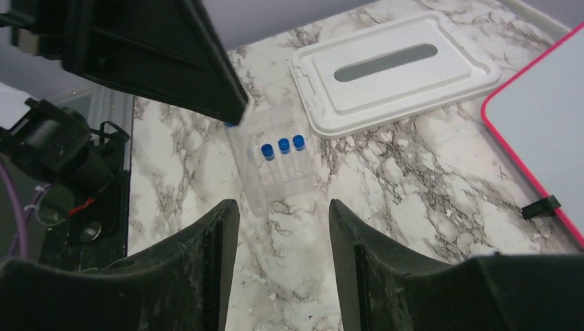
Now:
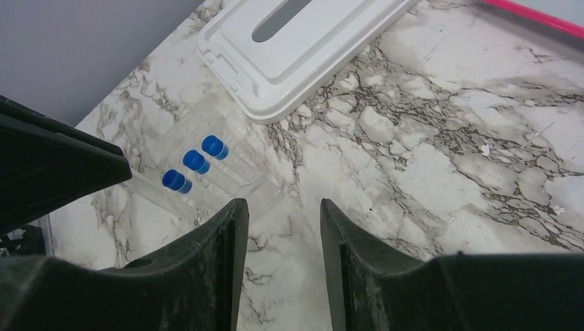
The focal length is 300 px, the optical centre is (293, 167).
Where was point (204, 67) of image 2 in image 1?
[289, 76]
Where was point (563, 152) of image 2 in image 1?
[488, 232]
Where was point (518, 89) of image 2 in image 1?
[482, 187]
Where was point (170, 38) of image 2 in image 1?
[269, 40]
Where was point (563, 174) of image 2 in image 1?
[482, 243]
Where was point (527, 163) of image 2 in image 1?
[467, 229]
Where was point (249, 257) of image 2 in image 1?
[280, 216]
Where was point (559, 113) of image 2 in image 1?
[497, 210]
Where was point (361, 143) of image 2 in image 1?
[379, 178]
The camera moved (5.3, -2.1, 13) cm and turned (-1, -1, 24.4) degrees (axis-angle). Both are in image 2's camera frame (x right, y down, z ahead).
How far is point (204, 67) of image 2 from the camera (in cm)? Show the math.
Match in image 1: (289, 76)
Lens distortion: small
With the camera's turn undone = (289, 76) rotated by (1, 1, -24.4) degrees = (256, 79)
Shift in x = 256 - 204 = 52 px
Pixels from centre = 256 - 293 = -37 px
Depth = (focal length · move right - pixels from centre · move ahead) / shift = (300 · 5.3 - (-37) · 13) / 52 = (1590 - (-481)) / 52 = 2071 / 52 = 39.8 cm
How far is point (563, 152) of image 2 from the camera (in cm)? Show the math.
Match in image 1: (488, 232)
Lens distortion: small
With the camera's turn undone = (488, 232) rotated by (1, 1, -24.4) degrees = (504, 139)
Shift in x = 504 - 563 = -59 px
Pixels from centre = 504 - 293 = 211 px
Depth = (focal length · move right - pixels from centre · move ahead) / shift = (300 · 5.3 - 211 · 13) / (-59) = (1590 - 2743) / (-59) = -1153 / (-59) = 19.5 cm
